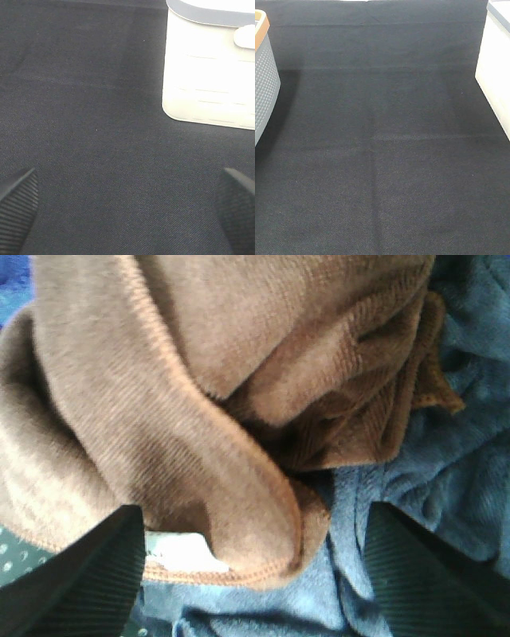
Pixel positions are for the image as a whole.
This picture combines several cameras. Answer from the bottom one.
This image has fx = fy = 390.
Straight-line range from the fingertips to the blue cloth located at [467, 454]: 9.2 centimeters.
